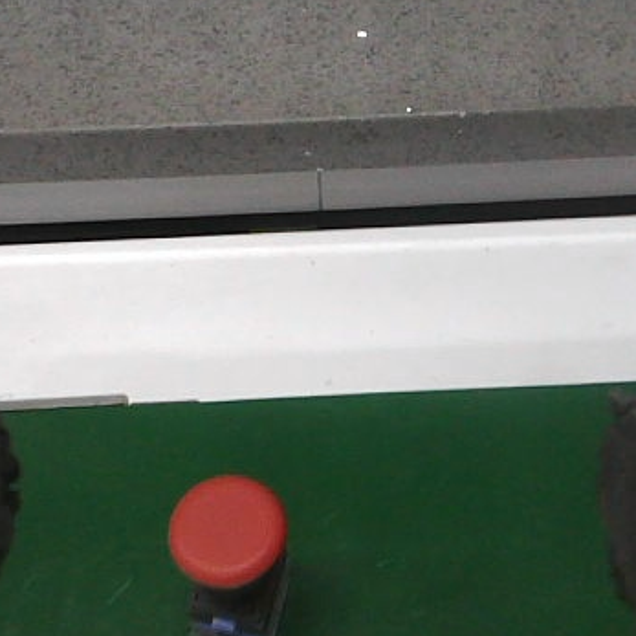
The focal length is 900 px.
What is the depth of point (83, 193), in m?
0.555
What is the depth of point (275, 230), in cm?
58.0
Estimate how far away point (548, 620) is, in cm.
34.3
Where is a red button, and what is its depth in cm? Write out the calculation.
Location: (226, 530)
Endpoints: (169, 531), (285, 531)
Size in pixels = 285 − 169 = 116 px
Real size ≈ 3.7 cm
Depth = focal length × real size ÷ size in pixels = 900 × 3.7 ÷ 116 = 28.7 cm
